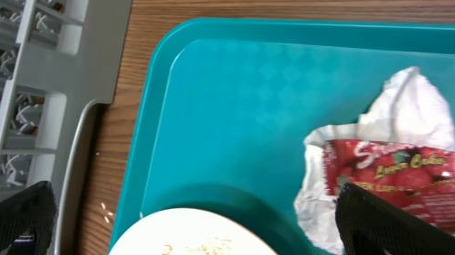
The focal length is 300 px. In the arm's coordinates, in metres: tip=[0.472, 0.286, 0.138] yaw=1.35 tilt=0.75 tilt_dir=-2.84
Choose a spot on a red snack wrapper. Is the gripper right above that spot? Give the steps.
Red snack wrapper: pixel (428, 179)
Where the gripper would land: (274, 171)
Gap right in the picture ≈ 0.087 m
Gap up in the picture ≈ 0.001 m
Picture right, in the arm's axes = (cos(yaw), sin(yaw)) = (cos(1.35), sin(1.35)) = (0.219, 0.976)
Picture up, in the arm's axes = (-sin(yaw), cos(yaw)) = (-0.976, 0.219)
Move = gap right × picture right + gap up × picture up = 0.087 × (0.219, 0.976) + 0.001 × (-0.976, 0.219) = (0.018, 0.085) m
Goal = tip + move = (0.472, 0.286) + (0.018, 0.085) = (0.490, 0.371) m
Length of the move = √(0.018² + 0.085²) = 0.087 m
Lined up (within 0.02 m)? 0.087 ≥ 0.02, so no
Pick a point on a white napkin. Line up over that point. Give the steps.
White napkin: pixel (408, 118)
Where the gripper would land: (274, 171)
Gap right in the picture ≈ 0.083 m
Gap up in the picture ≈ 0.035 m
Picture right, in the arm's axes = (cos(yaw), sin(yaw)) = (cos(1.35), sin(1.35)) = (0.219, 0.976)
Picture up, in the arm's axes = (-sin(yaw), cos(yaw)) = (-0.976, 0.219)
Move = gap right × picture right + gap up × picture up = 0.083 × (0.219, 0.976) + 0.035 × (-0.976, 0.219) = (-0.016, 0.089) m
Goal = tip + move = (0.472, 0.286) + (-0.016, 0.089) = (0.456, 0.375) m
Length of the move = √((-0.016)² + 0.089²) = 0.090 m
Lined up already (within 0.02 m)? 0.090 ≥ 0.02, so no
